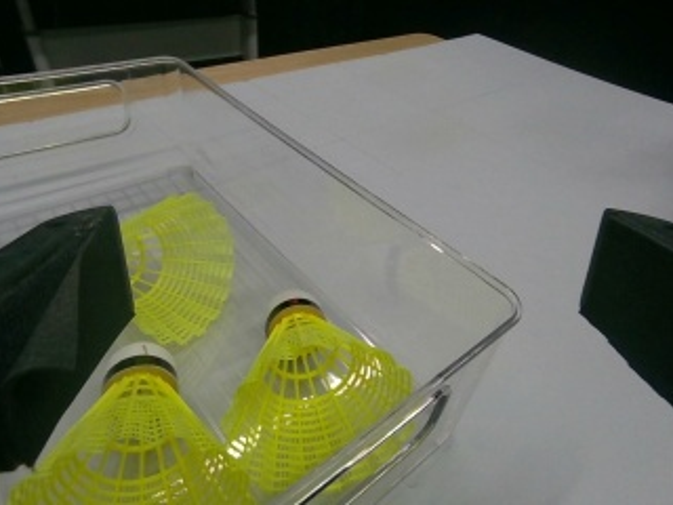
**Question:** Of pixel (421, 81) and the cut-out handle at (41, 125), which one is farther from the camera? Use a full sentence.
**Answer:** Of the cut-out handle at (41, 125) and pixel (421, 81), the more remote from the camera is pixel (421, 81).

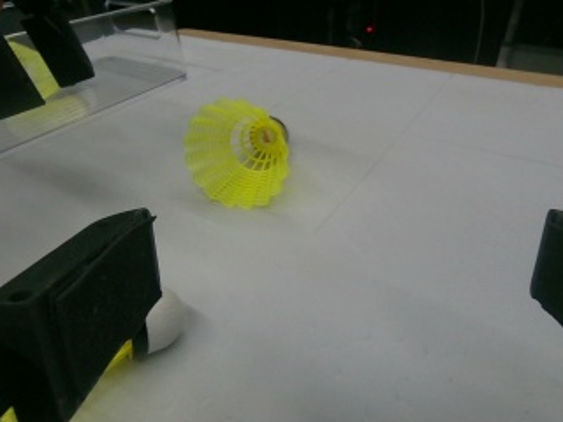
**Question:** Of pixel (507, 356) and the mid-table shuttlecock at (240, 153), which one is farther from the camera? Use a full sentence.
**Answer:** Of the mid-table shuttlecock at (240, 153) and pixel (507, 356), the more remote from the camera is the mid-table shuttlecock at (240, 153).

